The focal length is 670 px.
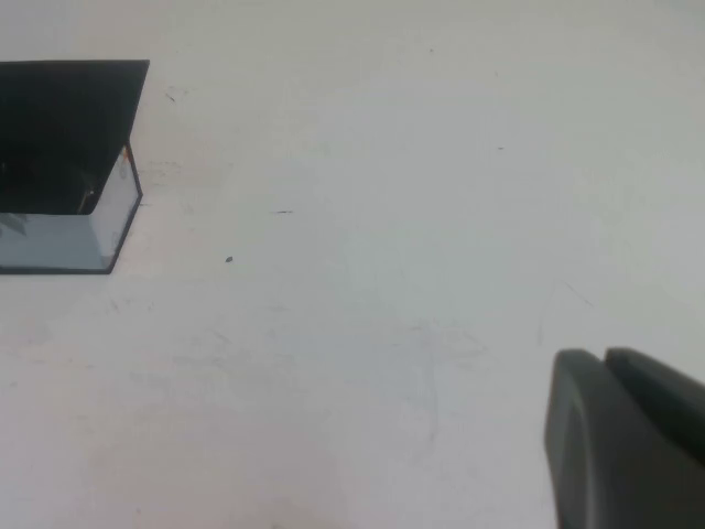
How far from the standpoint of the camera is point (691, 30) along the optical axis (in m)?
0.571

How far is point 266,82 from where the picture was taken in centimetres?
51.0

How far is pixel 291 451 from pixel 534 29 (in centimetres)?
45.2

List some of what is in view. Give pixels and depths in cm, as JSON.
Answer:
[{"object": "case", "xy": [66, 166], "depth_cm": 34.8}]

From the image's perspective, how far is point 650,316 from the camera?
32.3cm

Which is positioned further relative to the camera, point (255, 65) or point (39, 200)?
point (255, 65)

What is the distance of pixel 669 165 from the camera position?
0.419 m

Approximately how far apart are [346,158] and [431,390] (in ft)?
0.634

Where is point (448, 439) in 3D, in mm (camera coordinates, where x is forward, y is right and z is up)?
(275, 40, -66)

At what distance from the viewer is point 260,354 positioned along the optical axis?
31.1cm

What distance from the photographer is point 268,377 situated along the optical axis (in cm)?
30.2

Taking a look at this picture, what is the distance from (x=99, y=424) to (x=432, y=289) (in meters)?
0.168

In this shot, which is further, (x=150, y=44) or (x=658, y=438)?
(x=150, y=44)

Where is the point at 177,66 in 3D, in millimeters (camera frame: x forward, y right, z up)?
(529, -136, 167)

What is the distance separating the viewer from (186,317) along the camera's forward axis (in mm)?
330

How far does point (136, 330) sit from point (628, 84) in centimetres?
39.5

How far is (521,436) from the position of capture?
0.901 ft

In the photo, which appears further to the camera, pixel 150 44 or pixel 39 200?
pixel 150 44
